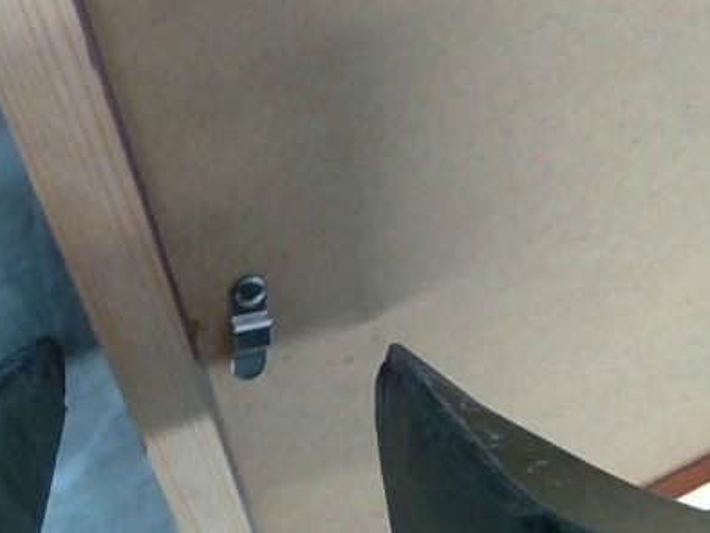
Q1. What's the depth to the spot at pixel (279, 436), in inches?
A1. Roughly 7.0 inches.

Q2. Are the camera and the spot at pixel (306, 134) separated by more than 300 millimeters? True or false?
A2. False.

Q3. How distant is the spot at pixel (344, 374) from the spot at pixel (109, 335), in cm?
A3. Roughly 6.0 centimeters.

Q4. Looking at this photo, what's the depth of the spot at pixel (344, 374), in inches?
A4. Roughly 7.0 inches.

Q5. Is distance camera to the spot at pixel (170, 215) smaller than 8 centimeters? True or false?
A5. False.

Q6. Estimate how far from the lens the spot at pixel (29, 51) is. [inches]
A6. Roughly 4.0 inches.

